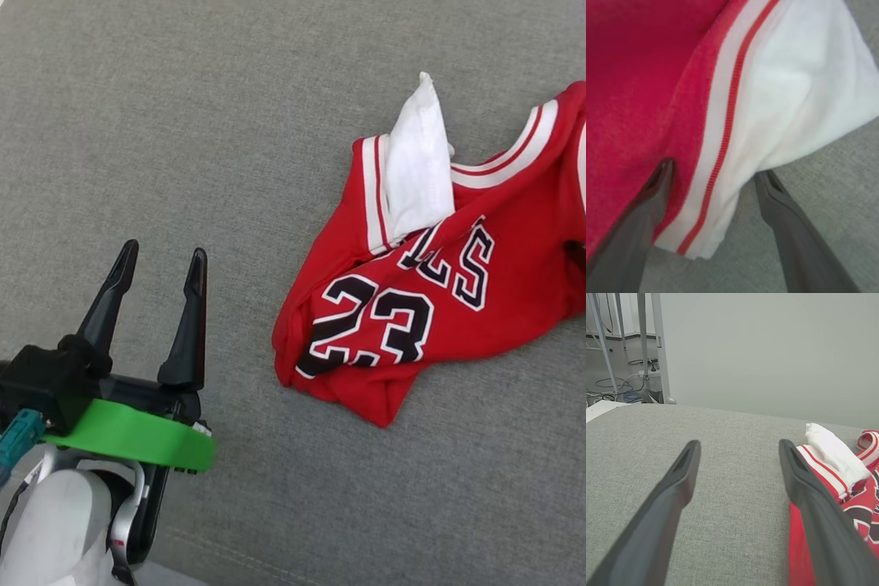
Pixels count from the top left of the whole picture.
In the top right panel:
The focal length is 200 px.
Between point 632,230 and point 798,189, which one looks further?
point 798,189

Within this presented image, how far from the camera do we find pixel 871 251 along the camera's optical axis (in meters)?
0.10

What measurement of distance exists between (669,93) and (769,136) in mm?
50

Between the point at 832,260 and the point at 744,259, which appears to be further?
the point at 744,259

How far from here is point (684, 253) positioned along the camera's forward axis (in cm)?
8.9

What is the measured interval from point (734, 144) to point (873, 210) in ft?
0.24

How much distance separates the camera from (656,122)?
0.09 m

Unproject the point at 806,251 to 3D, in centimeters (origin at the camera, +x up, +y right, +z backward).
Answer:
(-3.3, 2.3, -6.5)

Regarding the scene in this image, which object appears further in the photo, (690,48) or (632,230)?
(690,48)

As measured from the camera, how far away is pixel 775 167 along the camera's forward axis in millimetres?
94

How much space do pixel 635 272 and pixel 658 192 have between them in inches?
1.09

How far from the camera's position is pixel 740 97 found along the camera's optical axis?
8.3 cm

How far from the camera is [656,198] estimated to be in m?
0.07

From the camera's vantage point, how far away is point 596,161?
0.293 ft

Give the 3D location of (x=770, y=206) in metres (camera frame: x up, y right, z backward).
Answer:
(-0.023, 0.015, -0.080)

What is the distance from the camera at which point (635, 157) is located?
91mm

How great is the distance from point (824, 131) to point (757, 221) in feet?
0.16
